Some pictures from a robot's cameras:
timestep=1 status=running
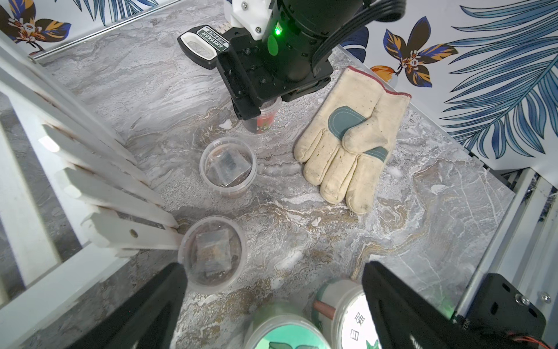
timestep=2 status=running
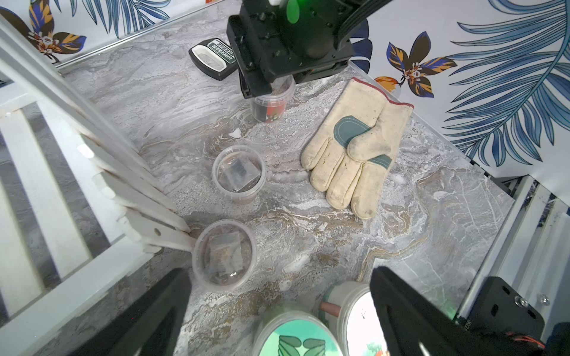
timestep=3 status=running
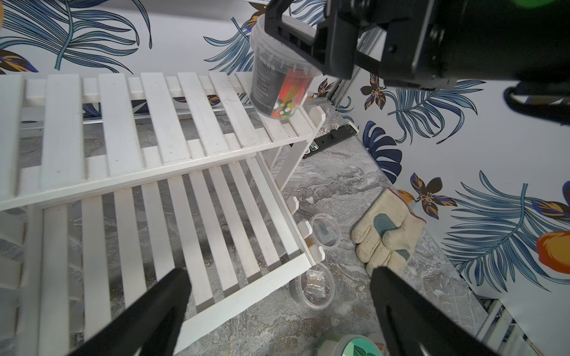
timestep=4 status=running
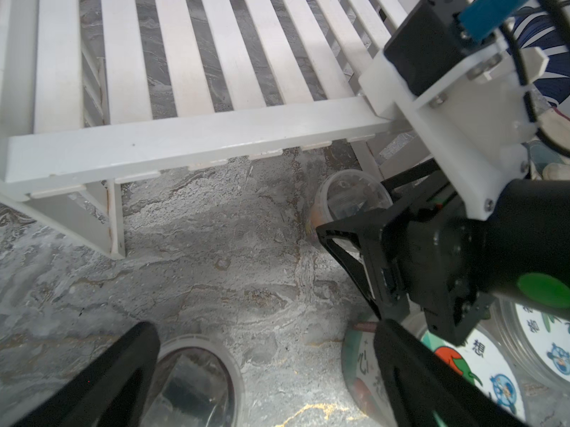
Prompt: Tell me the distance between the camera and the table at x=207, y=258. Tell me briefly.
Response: 22.6 cm or so.

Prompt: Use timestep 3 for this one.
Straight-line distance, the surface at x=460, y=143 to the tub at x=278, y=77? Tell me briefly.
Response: ~58.7 cm

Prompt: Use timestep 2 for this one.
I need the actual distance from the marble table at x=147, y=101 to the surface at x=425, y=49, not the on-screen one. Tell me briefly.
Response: Estimated: 53.4 cm.

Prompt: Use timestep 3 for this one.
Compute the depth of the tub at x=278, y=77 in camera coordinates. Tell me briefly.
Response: It's 17.4 cm away.

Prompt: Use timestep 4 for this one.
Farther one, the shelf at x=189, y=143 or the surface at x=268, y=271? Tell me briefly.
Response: The surface at x=268, y=271 is farther.

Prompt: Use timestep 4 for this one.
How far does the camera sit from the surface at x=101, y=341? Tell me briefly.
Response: Looks like 18.4 cm.

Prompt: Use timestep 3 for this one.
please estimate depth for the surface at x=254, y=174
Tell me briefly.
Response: I'd estimate 33.7 cm.

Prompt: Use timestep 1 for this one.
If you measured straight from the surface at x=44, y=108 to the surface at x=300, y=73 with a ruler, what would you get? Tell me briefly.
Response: Somewhere around 19.5 cm.

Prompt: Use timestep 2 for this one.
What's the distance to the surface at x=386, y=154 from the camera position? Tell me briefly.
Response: I'd estimate 33.9 cm.

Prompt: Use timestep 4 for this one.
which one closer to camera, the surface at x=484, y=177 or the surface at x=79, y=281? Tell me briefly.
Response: the surface at x=484, y=177

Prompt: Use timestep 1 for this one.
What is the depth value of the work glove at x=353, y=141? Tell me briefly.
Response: The camera is 31.1 cm from the work glove at x=353, y=141.

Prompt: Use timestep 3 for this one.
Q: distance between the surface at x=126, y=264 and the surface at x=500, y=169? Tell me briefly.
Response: Straight line: 73.9 cm.

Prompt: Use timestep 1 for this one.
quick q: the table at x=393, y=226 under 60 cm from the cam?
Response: Yes

